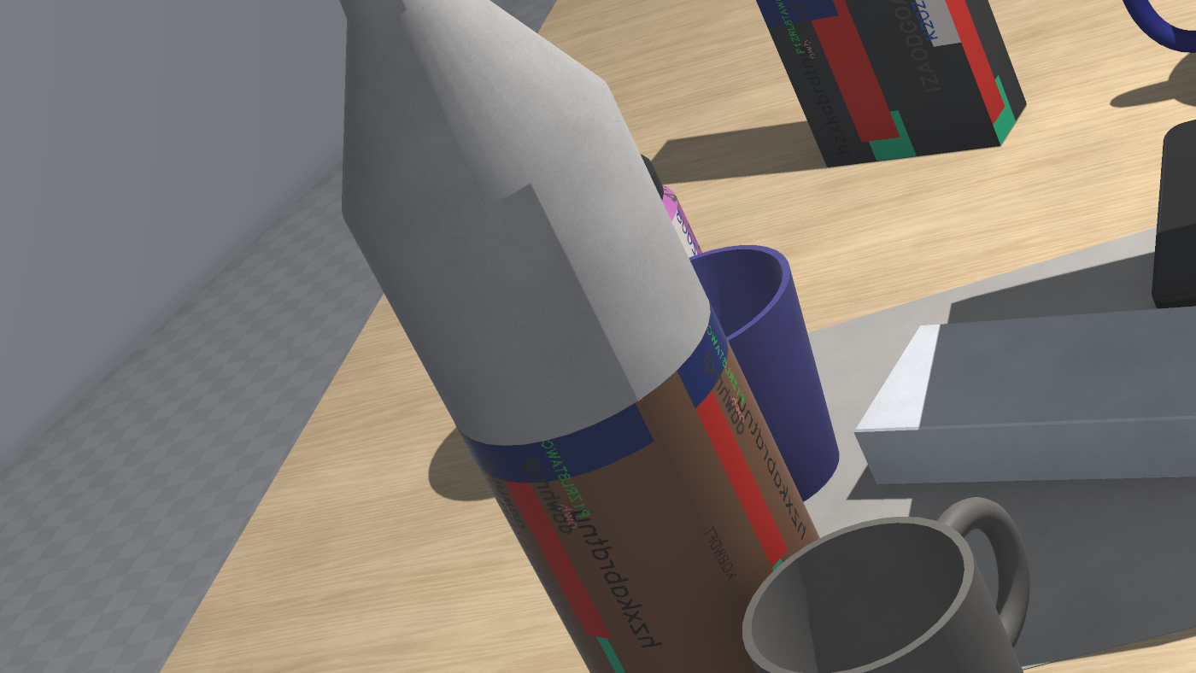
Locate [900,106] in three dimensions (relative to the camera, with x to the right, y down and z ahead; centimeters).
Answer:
(14.2, -10.8, 108.2)

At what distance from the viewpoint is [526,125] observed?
0.65 metres

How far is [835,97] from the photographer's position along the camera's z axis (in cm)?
109.6

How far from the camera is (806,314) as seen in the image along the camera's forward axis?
1.01 meters

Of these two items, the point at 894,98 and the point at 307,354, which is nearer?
the point at 894,98

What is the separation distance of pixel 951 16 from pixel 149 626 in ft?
6.14

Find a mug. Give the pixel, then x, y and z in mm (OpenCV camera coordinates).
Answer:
(894, 599), at (94, 83, 728)

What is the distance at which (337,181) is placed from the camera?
3.67 metres

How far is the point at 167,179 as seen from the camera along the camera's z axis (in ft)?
11.43

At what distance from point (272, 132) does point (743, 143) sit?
252.7 centimetres

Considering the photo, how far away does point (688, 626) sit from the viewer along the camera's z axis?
0.72 m

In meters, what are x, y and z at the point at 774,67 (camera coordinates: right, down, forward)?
(0.096, -0.146, 1.256)

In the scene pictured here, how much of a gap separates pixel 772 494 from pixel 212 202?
114.59 inches

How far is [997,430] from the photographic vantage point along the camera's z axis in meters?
0.83

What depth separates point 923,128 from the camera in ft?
3.55

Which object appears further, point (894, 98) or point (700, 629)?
point (894, 98)

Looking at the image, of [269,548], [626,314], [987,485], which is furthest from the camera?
[269,548]

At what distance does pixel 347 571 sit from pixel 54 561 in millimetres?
2063
